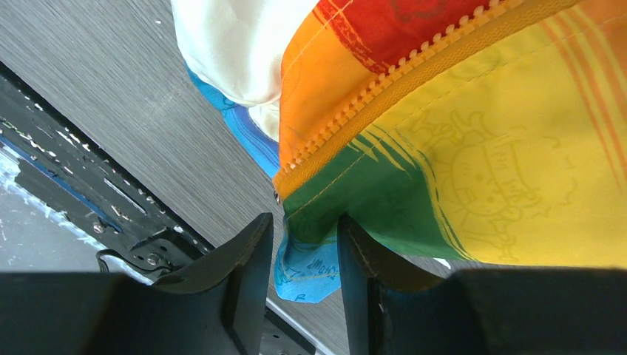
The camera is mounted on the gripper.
The image puts point column 57, row 19 at a depth of 15.0 centimetres.
The actual distance between point column 401, row 80 and point column 299, row 260 is close to 8.4 centimetres.
From where the picture was taken, point column 409, row 228 is about 12.1 centimetres away.
Taking depth into account, point column 229, row 285 and point column 57, row 19 are 16.4 centimetres apart.
